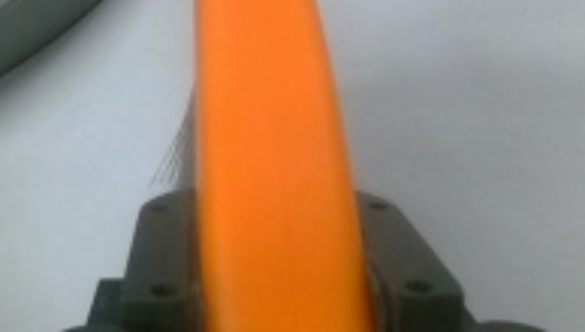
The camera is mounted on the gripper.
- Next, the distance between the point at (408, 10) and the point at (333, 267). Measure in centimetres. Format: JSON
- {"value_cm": 13.0}
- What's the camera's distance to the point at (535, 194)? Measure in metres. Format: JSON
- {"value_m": 0.148}
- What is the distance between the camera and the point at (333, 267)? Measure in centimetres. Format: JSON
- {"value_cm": 8.2}
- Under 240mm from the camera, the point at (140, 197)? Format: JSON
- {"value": true}
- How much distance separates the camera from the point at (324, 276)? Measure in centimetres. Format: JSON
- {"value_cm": 8.1}
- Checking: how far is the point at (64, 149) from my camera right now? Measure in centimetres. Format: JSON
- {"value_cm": 20.3}
